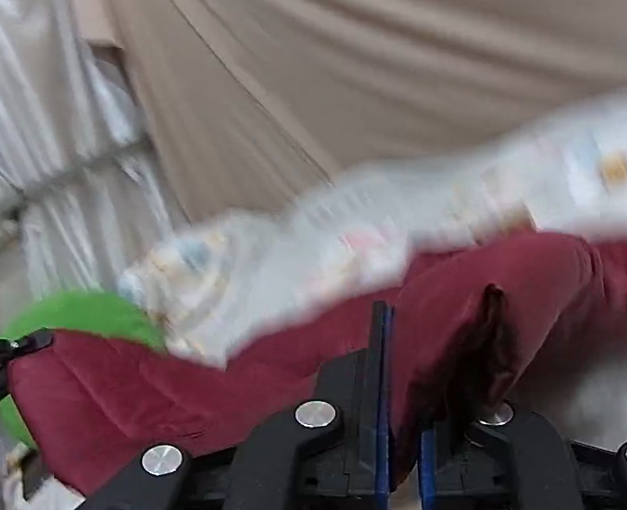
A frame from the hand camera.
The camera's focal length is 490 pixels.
Depth estimate for the spot at 263,311, please. In cm, please. Roughly is fine.
around 91 centimeters
Is the spot at 112,264 nearer than 200 centimeters to the camera or not?
yes
is the spot at 44,270 nearer to camera compared to the spot at 526,53
no
How distant is the spot at 263,311 from the spot at 390,131 in cm? Roughly is fine.
around 41 centimeters
How far is the spot at 7,91 to the spot at 526,53 in cm? Roughly is fine.
around 105 centimeters
Under 40 centimeters from the camera, the spot at 17,273?
no
